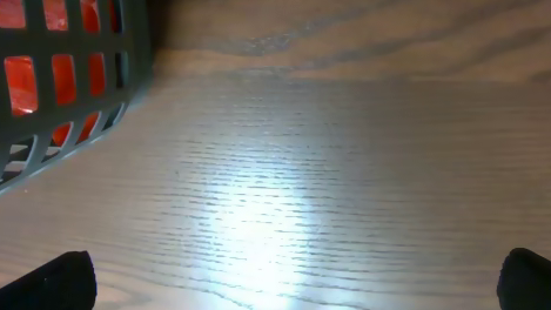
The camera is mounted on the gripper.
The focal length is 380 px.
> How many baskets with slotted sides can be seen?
There is one slotted basket in view.
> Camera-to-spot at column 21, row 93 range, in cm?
about 15.7 centimeters
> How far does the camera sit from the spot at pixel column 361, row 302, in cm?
about 27.3 centimeters
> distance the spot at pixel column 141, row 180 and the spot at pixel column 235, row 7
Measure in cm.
about 14.4 centimeters
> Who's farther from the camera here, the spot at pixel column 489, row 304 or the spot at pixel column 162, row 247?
the spot at pixel column 162, row 247
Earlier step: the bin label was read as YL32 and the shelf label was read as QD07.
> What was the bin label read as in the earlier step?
It was YL32.
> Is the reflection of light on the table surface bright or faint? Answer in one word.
Bright
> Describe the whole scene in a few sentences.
A brown wood-grain surface fills most of the view, with a shiny patch of reflected light on it. A dark slotted basket holding something red is at the upper left, and two black gripper tips show at the lower left and right edges.
